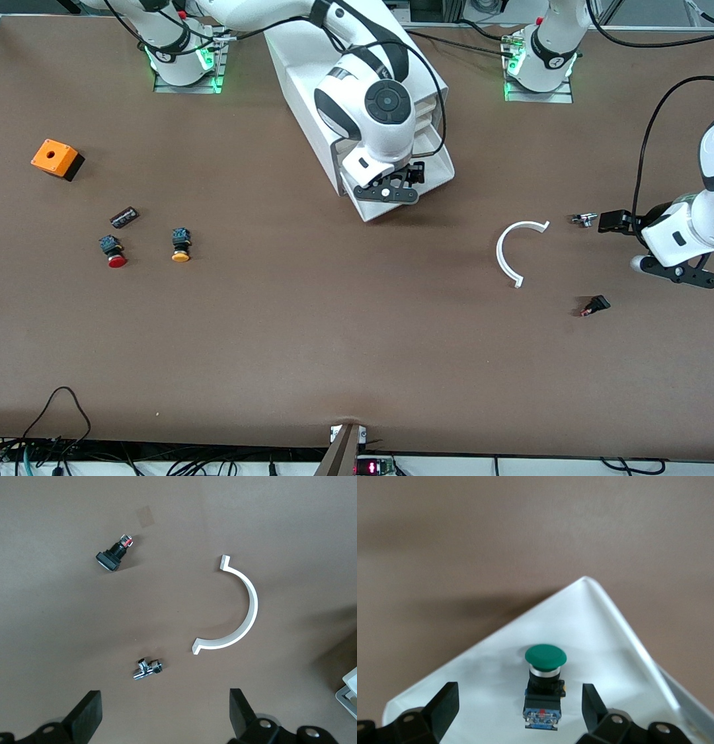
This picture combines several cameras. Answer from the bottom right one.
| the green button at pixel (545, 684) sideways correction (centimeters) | 1.9 to the right |
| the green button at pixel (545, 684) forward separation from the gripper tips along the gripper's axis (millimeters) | 45 |
